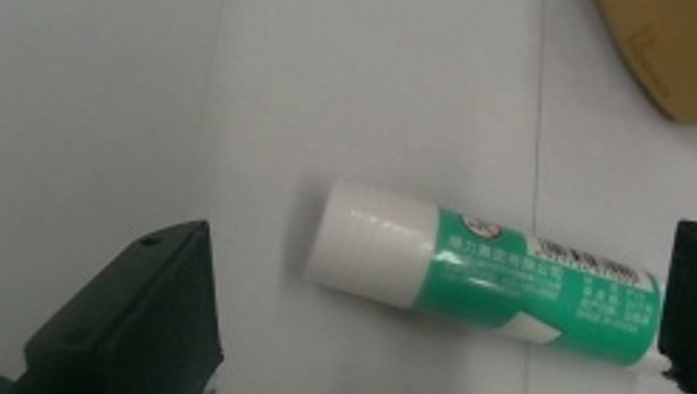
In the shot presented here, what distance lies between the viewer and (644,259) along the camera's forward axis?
0.550 ft

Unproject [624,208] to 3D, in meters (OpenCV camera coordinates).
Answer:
(0.079, 0.003, 0.170)

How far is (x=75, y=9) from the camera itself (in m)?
0.165

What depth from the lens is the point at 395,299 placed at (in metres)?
0.140

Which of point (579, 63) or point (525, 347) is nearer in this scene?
point (525, 347)

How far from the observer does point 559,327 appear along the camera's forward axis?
13.7 cm

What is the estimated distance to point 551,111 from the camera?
17.5 cm

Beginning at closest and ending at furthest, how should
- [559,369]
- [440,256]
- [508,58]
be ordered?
[440,256]
[559,369]
[508,58]

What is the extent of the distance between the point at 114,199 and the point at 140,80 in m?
0.032

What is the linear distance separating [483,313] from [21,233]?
10.9 centimetres

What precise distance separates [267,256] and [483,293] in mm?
54

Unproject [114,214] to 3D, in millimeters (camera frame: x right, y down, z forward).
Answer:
(-56, 4, 153)

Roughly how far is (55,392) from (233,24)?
12.3 cm

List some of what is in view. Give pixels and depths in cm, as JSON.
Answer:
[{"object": "small cylindrical glue stick", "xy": [485, 273], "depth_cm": 13.5}]

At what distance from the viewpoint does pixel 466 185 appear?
166mm

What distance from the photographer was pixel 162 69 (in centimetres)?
16.4

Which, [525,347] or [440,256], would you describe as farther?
[525,347]

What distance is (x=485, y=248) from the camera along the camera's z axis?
0.445 ft
